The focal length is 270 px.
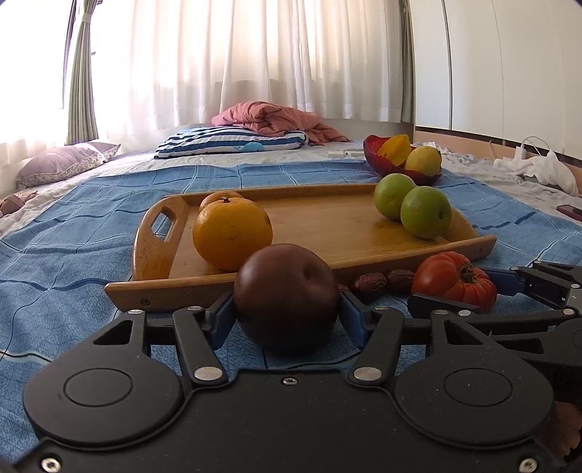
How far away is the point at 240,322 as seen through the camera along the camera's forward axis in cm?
13.3

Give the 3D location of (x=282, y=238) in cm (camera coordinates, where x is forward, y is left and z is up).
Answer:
(28.8, 0.8, -1.0)

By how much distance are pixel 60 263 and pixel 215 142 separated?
0.98 meters

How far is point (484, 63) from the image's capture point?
933 mm

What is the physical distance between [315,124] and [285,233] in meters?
1.38

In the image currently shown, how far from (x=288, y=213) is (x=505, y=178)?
2.618ft

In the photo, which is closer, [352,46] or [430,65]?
[430,65]

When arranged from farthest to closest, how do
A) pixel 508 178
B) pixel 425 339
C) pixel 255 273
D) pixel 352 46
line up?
pixel 352 46, pixel 508 178, pixel 255 273, pixel 425 339

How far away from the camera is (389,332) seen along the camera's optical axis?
0.08 m

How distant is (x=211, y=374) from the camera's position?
60mm

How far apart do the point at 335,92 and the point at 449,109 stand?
0.77 m

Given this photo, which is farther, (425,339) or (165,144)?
(165,144)

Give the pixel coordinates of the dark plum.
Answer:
[285, 298]

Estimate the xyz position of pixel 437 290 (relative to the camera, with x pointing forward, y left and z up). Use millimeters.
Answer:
(158, -98, -40)

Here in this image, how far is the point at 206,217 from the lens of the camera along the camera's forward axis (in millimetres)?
205

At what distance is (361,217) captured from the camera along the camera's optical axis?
1.140 ft

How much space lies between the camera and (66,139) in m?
1.13

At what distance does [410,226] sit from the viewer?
0.903ft
